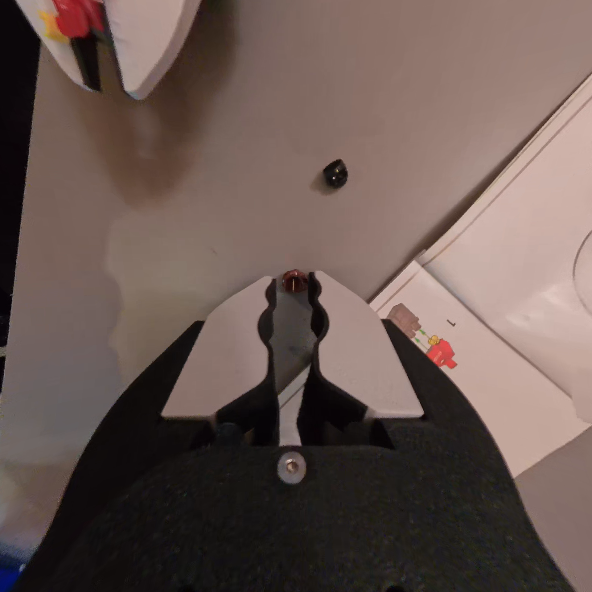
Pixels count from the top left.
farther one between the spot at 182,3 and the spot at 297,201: The spot at 297,201
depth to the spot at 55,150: 17.0 centimeters
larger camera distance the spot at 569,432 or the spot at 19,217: The spot at 19,217
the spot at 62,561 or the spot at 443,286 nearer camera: The spot at 62,561
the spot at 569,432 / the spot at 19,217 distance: 38.3 centimeters
